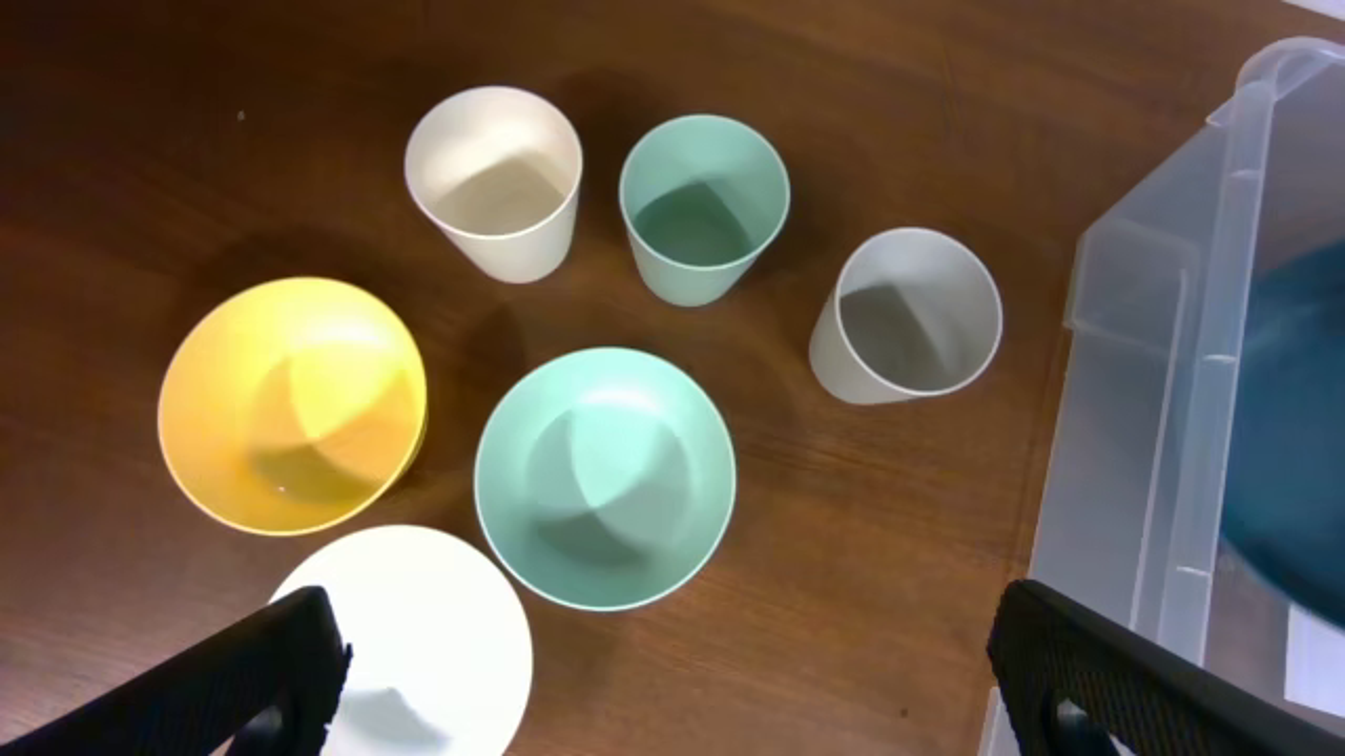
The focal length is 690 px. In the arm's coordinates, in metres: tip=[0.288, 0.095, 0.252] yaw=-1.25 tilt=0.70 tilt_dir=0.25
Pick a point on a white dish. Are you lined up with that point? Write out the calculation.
White dish: pixel (431, 620)
Where the gripper would land, going straight down: (640, 570)
Gap right in the picture: about -0.102 m
Gap up in the picture: about -0.025 m
Picture right, in the arm's axes = (cos(yaw), sin(yaw)) = (cos(-1.25), sin(-1.25)) = (0.315, -0.949)
Picture up, in the arm's axes = (-sin(yaw), cos(yaw)) = (0.949, 0.315)
Move = gap right * picture right + gap up * picture up = -0.102 * (0.315, -0.949) + (-0.025) * (0.949, 0.315) = (-0.056, 0.089) m
Goal = tip + move = (0.288, 0.095) + (-0.056, 0.089) = (0.232, 0.184) m
Length of the move = sqrt((-0.056)^2 + 0.089^2) = 0.105 m
Lined up (within 0.02 m)? 0.105 >= 0.02, so no
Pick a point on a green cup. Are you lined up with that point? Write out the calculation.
Green cup: pixel (702, 175)
Where the gripper would land, going straight down: (640, 570)
Gap right in the picture: about 0.027 m
Gap up in the picture: about 0.201 m
Picture right, in the arm's axes = (cos(yaw), sin(yaw)) = (cos(-1.25), sin(-1.25)) = (0.315, -0.949)
Picture up, in the arm's axes = (-sin(yaw), cos(yaw)) = (0.949, 0.315)
Move = gap right * picture right + gap up * picture up = 0.027 * (0.315, -0.949) + 0.201 * (0.949, 0.315) = (0.199, 0.038) m
Goal = tip + move = (0.288, 0.095) + (0.199, 0.038) = (0.487, 0.133) m
Length of the move = sqrt(0.199^2 + 0.038^2) = 0.203 m
Lined up (within 0.02 m)? 0.203 >= 0.02, so no
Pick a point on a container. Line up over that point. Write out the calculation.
Container: pixel (1234, 208)
Where the gripper would land, going straight down: (640, 570)
Gap right in the picture: about 0.231 m
Gap up in the picture: about 0.143 m
Picture right, in the arm's axes = (cos(yaw), sin(yaw)) = (cos(-1.25), sin(-1.25)) = (0.315, -0.949)
Picture up, in the arm's axes = (-sin(yaw), cos(yaw)) = (0.949, 0.315)
Move = gap right * picture right + gap up * picture up = 0.231 * (0.315, -0.949) + 0.143 * (0.949, 0.315) = (0.208, -0.174) m
Goal = tip + move = (0.288, 0.095) + (0.208, -0.174) = (0.496, -0.079) m
Length of the move = sqrt(0.208^2 + (-0.174)^2) = 0.271 m
Lined up before the move (within 0.02 m)? 0.271 >= 0.02, so no
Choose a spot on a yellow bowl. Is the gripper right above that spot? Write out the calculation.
Yellow bowl: pixel (291, 400)
Where the gripper would land, going straight down: (640, 570)
Gap right in the picture: about -0.185 m
Gap up in the picture: about 0.084 m
Picture right, in the arm's axes = (cos(yaw), sin(yaw)) = (cos(-1.25), sin(-1.25)) = (0.315, -0.949)
Picture up, in the arm's axes = (-sin(yaw), cos(yaw)) = (0.949, 0.315)
Move = gap right * picture right + gap up * picture up = -0.185 * (0.315, -0.949) + 0.084 * (0.949, 0.315) = (0.021, 0.202) m
Goal = tip + move = (0.288, 0.095) + (0.021, 0.202) = (0.309, 0.297) m
Length of the move = sqrt(0.021^2 + 0.202^2) = 0.203 m
Lined up (within 0.02 m)? 0.203 >= 0.02, so no
